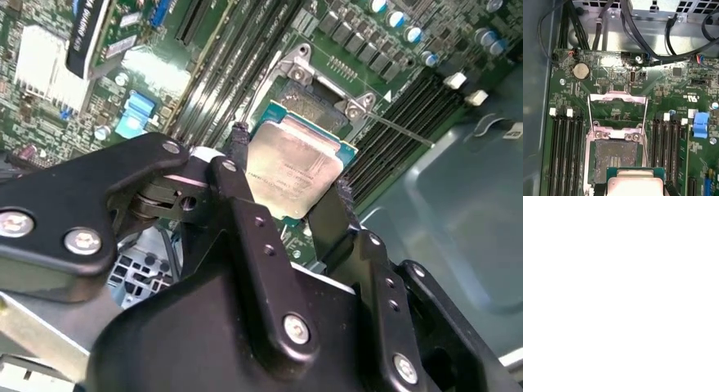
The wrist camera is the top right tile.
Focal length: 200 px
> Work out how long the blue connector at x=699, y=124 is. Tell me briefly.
A ruler laid along the blue connector at x=699, y=124 would read about 3.1 cm.
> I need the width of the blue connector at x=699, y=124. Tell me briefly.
To grasp the blue connector at x=699, y=124, the gripper must open about 1.8 cm.
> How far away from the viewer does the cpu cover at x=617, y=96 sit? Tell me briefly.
The cpu cover at x=617, y=96 is at a depth of 25.0 cm.
